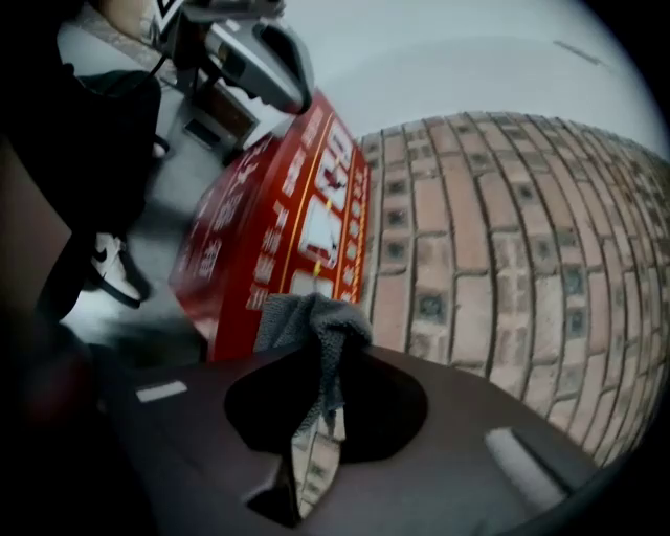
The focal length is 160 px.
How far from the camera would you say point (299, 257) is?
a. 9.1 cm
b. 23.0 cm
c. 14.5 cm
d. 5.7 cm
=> c
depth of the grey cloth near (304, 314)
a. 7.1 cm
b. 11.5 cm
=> b
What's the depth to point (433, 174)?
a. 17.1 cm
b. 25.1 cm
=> b
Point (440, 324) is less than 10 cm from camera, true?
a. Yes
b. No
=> b
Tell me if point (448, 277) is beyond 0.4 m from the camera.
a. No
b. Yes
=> a
